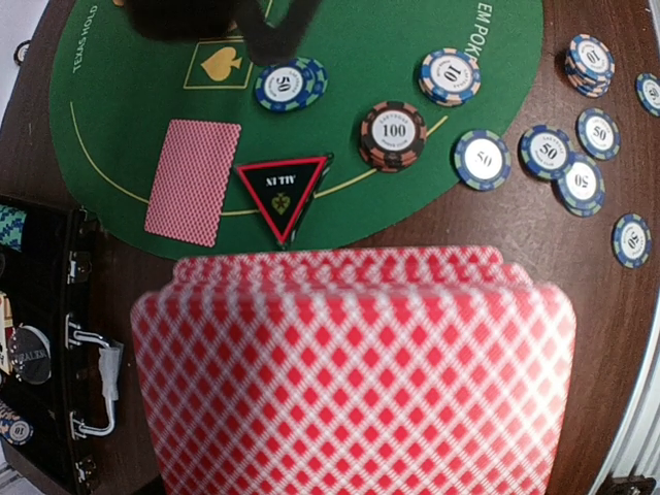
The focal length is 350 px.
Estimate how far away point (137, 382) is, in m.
0.246
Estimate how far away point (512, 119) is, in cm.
20.2
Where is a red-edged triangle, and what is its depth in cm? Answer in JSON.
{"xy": [283, 186], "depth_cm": 21.2}
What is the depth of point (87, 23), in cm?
24.6
